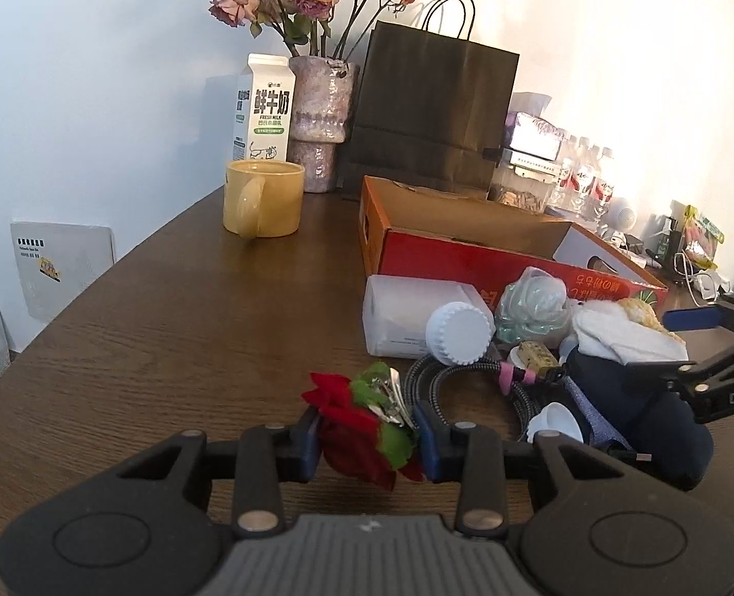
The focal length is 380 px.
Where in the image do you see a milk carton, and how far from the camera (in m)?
(266, 111), 0.530 m

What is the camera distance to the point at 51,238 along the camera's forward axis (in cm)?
76.8

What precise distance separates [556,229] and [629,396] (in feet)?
1.261

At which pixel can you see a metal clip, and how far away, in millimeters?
[349,437], 127 millimeters

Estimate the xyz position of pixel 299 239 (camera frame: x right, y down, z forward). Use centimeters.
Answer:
(-7.9, -6.9, 44.3)

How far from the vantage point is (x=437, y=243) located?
0.292m

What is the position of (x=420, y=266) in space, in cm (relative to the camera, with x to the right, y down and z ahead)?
(4.2, -2.5, 30.0)

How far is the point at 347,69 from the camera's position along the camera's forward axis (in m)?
0.546

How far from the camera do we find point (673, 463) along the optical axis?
0.560ft

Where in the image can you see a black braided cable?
[436, 378]

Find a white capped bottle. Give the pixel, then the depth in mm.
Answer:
[410, 316], 251 mm

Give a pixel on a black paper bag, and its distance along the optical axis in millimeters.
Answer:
(431, 106), 585 millimeters

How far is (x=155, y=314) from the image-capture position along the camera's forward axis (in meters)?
0.262

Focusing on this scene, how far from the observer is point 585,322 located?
25.2cm

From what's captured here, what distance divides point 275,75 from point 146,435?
0.539m

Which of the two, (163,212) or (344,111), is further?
(163,212)

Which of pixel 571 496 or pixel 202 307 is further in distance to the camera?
pixel 202 307

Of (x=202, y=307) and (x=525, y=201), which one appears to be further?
(x=525, y=201)

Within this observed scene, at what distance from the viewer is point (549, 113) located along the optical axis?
67.4 centimetres

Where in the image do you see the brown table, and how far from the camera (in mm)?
[169, 332], 247 mm

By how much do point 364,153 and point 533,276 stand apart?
0.424 m

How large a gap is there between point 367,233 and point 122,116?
694 mm

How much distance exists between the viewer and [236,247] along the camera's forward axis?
0.395 metres
